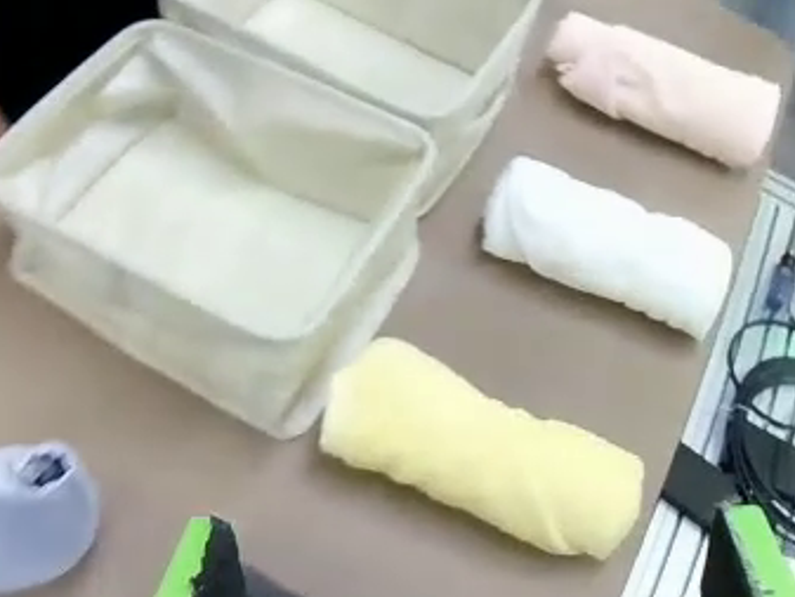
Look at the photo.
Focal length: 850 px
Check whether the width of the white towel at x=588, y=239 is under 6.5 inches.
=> Yes
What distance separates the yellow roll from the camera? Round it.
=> 22 inches
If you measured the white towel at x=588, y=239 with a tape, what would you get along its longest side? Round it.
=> 8 inches
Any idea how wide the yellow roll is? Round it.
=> 3 inches
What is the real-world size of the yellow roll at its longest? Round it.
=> 9 inches
